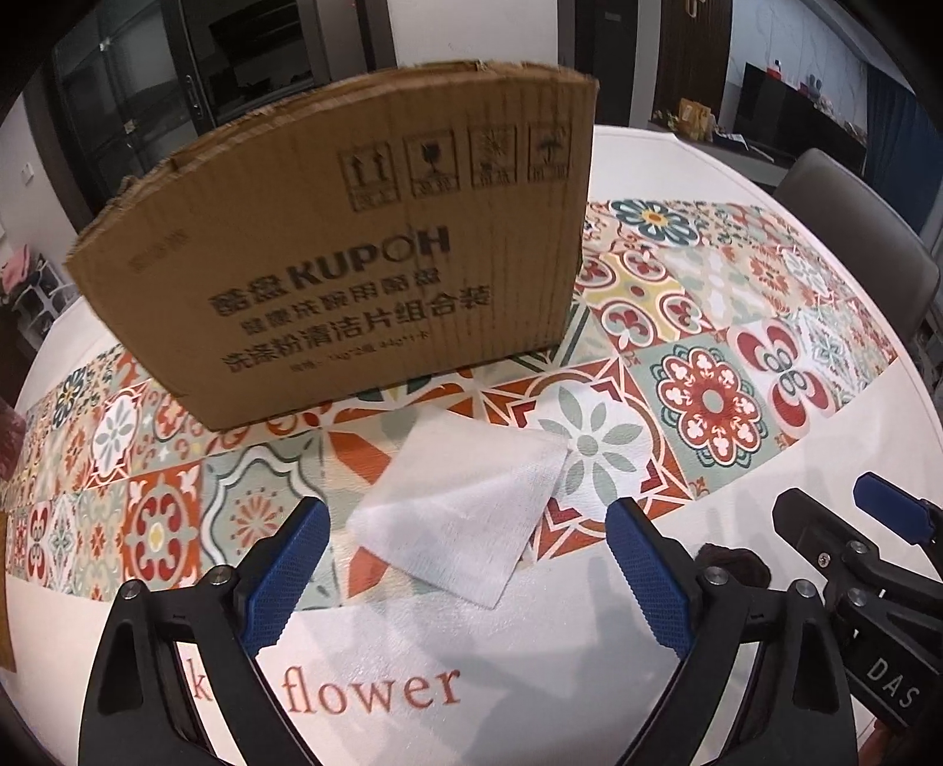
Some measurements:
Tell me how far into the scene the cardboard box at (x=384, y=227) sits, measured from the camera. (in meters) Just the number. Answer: 0.120
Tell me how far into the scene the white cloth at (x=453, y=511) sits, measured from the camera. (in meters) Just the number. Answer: 0.160
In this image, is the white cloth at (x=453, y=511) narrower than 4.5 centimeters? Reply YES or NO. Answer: NO
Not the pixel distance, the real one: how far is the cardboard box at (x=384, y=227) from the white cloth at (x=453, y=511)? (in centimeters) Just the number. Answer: 12.3
